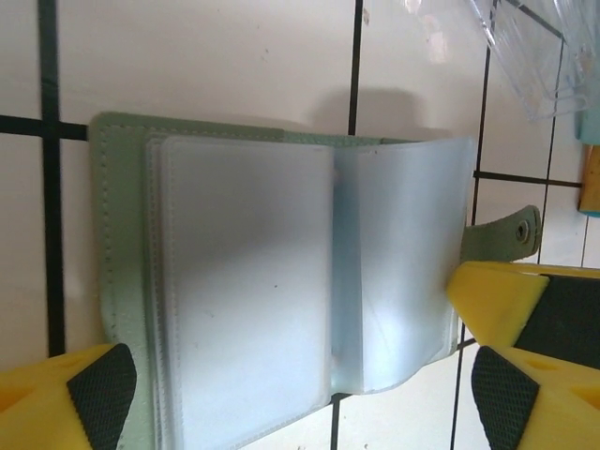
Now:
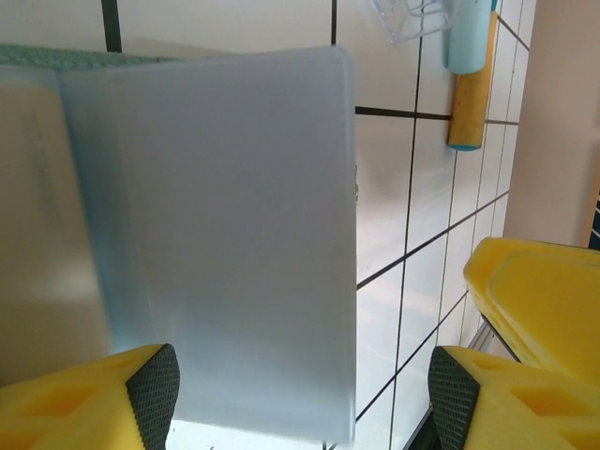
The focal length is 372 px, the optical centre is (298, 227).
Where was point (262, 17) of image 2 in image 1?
[437, 108]
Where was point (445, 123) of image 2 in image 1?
[576, 190]
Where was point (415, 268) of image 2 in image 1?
hidden
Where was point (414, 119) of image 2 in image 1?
[546, 185]
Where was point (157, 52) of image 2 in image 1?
[375, 135]
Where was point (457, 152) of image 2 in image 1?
[588, 218]
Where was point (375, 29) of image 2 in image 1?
[516, 111]
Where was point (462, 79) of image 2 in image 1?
[596, 149]
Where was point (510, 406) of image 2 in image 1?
on the gripper
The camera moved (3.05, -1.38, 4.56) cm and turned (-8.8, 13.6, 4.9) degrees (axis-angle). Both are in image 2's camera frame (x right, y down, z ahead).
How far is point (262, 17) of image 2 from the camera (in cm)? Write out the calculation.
Same point in image 1: (437, 108)
Lens distortion: small
Corrected for the turn = (437, 108) rotated by (8.8, -13.6, -4.9) degrees = (336, 42)
Disparity in x = 336 - 262 = 74 px
Pixels from centre = 336 - 298 = 38 px
Depth = (focal length · move right - pixels from centre · move ahead) / disparity = (372 · 3.05 - 38 · 4.56) / 74 = (1134.6 - 173.28) / 74 = 961.32 / 74 = 13.0 cm
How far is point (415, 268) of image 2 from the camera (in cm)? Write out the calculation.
Same point in image 1: hidden, so can't triangulate
Depth by eye ≈ 29.4 cm
